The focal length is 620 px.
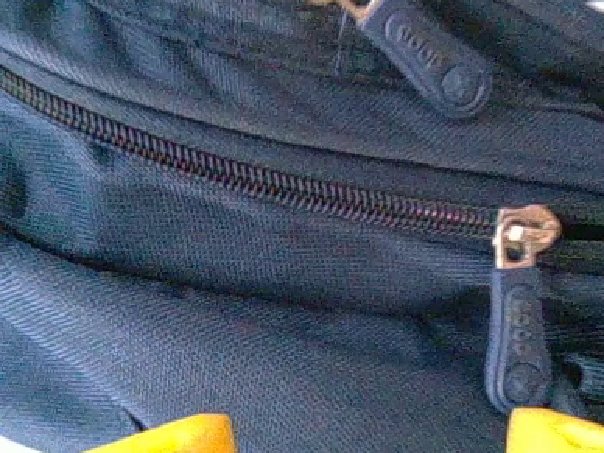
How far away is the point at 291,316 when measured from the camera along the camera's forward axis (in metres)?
0.135

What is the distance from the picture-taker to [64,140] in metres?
0.126

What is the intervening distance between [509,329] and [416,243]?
2.6 cm

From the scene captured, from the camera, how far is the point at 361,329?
136mm

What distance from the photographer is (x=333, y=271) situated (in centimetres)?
13.2

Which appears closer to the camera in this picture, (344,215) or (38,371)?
(344,215)

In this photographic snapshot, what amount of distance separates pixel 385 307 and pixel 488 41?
62 millimetres

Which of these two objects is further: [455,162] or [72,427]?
[72,427]

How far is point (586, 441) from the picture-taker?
2.98 inches

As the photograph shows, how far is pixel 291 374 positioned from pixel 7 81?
0.081m

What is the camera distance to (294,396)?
0.125m

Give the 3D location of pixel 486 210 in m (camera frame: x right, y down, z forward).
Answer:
(0.038, -0.003, 0.124)

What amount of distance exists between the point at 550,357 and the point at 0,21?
0.131 metres

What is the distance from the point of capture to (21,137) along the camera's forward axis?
13.1 centimetres

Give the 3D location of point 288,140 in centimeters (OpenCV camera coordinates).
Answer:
(-0.2, -1.7, 12.0)

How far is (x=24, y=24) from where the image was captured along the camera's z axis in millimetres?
122

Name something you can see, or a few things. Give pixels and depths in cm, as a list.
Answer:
- bag (168, 304): 12.8 cm
